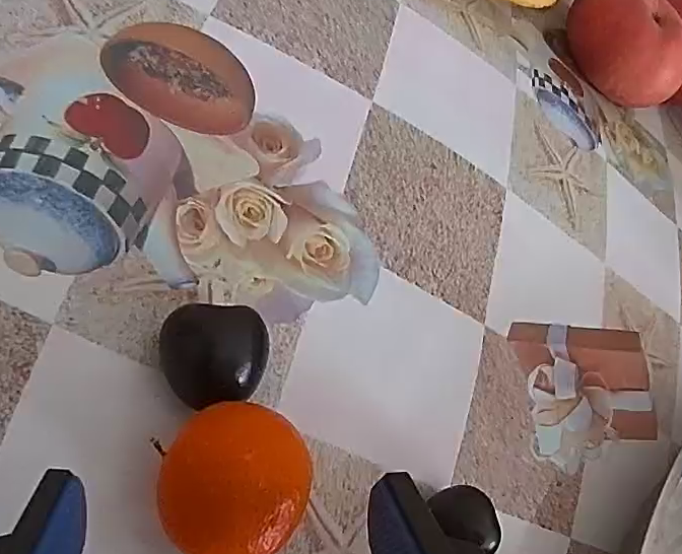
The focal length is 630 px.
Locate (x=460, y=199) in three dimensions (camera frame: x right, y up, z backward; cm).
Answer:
(4.6, 2.9, -23.4)

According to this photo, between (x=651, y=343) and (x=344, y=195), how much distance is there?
17.4 centimetres

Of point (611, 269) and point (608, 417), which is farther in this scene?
point (611, 269)

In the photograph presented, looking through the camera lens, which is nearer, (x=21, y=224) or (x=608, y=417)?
(x=21, y=224)

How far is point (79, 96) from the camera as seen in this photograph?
17.1 cm

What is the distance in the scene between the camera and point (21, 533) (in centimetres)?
8.4

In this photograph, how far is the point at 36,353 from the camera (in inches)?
5.67

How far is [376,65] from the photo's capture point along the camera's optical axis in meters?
0.235

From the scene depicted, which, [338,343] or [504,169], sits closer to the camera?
[338,343]

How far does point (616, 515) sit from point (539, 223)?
0.127 m

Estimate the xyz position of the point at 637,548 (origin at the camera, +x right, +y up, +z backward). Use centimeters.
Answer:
(11.3, -9.4, -19.4)

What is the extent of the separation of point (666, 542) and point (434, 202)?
7.62 inches

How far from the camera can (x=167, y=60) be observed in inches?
7.51

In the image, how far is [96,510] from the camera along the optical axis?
0.139 m

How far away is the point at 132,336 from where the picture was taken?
158 millimetres

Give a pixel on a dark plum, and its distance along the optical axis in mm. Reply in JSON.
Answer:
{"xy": [214, 353], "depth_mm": 148}

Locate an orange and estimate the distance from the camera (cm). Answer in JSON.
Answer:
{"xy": [234, 481], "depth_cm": 12.5}

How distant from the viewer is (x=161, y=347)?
0.151m
